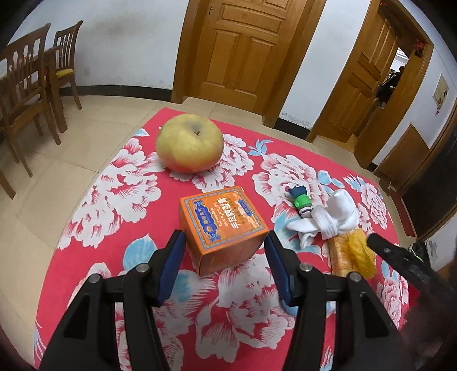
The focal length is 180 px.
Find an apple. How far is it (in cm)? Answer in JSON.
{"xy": [190, 143], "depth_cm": 16.6}
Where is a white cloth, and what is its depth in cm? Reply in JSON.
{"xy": [337, 214], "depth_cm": 15.5}
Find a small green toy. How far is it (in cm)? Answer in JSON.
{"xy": [303, 204], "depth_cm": 20.2}
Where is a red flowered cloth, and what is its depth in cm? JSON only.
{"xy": [94, 257], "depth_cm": 11.8}
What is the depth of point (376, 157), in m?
1.534
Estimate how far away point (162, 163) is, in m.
0.211
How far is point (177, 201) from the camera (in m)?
0.182
